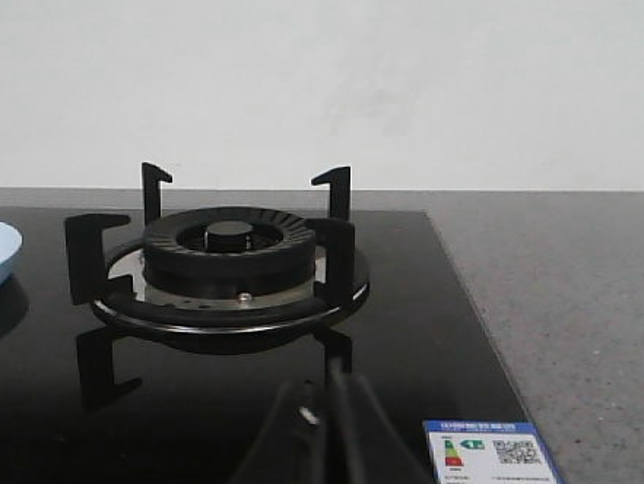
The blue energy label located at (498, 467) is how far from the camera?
About 273 millimeters.
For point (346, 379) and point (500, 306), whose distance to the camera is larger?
Point (500, 306), it's more distant.
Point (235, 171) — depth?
729 millimeters or so.
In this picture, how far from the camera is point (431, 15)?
682 millimeters.
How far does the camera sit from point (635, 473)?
It's 284 millimeters away.
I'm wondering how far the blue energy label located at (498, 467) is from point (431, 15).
approx 508 millimeters
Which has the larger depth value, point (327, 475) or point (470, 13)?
The farther one is point (470, 13).
